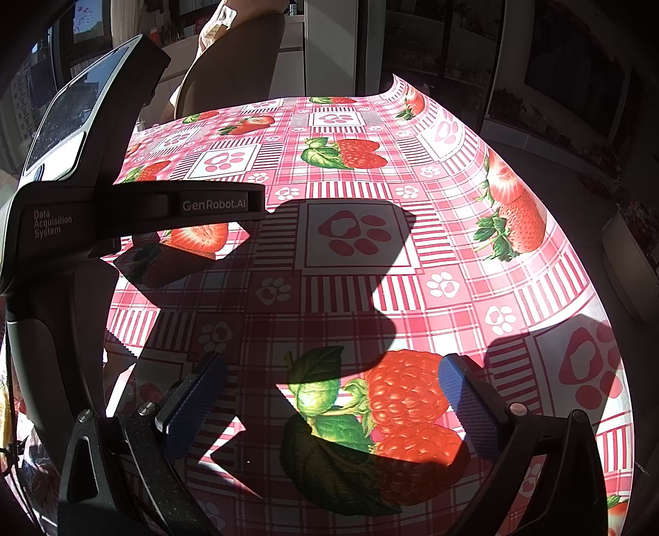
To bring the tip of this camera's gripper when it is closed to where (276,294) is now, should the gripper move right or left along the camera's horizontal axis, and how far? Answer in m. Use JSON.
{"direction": "left", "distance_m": 0.030}

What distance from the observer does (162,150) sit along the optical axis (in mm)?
278

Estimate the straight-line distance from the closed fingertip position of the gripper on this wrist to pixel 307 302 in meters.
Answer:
0.026

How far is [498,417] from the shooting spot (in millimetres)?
60

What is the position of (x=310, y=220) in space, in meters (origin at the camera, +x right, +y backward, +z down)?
(-0.013, -0.170, -0.038)

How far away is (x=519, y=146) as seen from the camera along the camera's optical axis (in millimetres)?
1687

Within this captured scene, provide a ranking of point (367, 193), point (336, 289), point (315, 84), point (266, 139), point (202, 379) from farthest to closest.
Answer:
point (315, 84), point (266, 139), point (367, 193), point (336, 289), point (202, 379)

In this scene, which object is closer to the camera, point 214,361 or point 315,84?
point 214,361

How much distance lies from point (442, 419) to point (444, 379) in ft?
0.063

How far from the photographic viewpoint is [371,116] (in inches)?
11.98

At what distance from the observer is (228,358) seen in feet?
0.371

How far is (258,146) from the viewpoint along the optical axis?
0.248 meters

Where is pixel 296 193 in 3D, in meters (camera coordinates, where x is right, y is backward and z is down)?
(-0.026, -0.188, -0.064)

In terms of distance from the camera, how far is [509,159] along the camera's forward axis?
1.567 m

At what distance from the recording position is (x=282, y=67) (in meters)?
1.045

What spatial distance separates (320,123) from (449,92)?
1.879m

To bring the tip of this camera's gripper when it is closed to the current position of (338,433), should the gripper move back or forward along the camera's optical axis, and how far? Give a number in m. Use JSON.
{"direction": "back", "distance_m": 0.036}

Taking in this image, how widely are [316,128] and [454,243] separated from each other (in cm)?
22.3

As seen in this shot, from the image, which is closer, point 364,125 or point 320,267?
point 320,267

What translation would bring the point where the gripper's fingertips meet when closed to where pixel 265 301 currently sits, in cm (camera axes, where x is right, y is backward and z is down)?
(-3.6, -0.3, -2.4)

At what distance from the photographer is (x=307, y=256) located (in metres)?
0.151

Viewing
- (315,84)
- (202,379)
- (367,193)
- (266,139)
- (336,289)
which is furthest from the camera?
(315,84)

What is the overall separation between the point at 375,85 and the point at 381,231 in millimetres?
1426

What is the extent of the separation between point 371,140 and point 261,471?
29.8cm

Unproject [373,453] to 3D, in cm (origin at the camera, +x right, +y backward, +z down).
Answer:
(1.8, -8.8, 7.5)

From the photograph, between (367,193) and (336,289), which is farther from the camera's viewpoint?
(367,193)

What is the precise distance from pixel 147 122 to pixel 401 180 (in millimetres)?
1858
